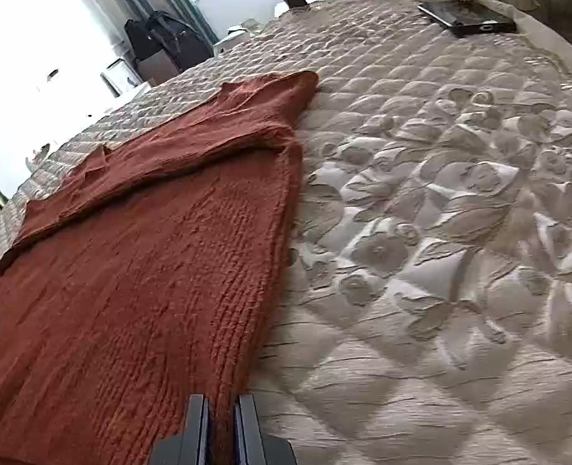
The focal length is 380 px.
### I want to know how far point (x=422, y=336) is from the camera. Roughly is fine.
0.12 m

### Estimate how far from the lens point (x=131, y=163) is. Roughly is fine.
0.32 m

### What's the distance to point (x=187, y=165) from the camera position? Roughly is fine.
0.27 m

### Seen from the camera, which is farther off, point (x=329, y=201) or point (x=203, y=410)?
point (x=329, y=201)

### How far back from the lens is point (x=375, y=300)? Roughly is fine.
0.14 m

### What's the depth to point (x=136, y=168)? Roughly is fine.
0.30 m

